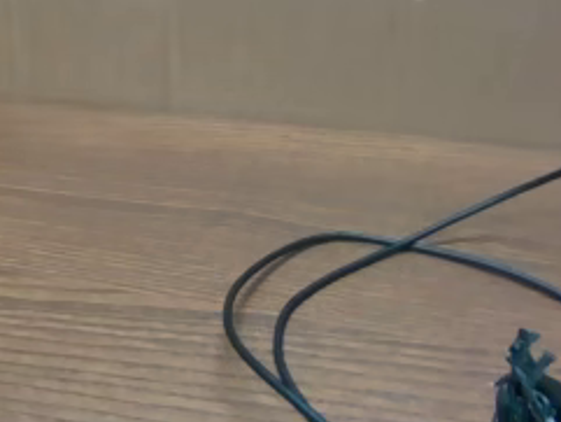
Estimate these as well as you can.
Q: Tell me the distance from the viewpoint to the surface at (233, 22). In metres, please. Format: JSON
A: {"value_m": 0.614}
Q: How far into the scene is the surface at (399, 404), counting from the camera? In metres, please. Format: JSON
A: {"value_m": 0.375}
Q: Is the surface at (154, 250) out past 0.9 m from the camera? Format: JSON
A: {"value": false}
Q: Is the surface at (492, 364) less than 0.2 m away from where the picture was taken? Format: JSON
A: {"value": false}
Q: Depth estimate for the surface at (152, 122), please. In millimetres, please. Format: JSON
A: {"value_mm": 632}
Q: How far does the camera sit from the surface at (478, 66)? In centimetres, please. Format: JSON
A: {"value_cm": 60.9}
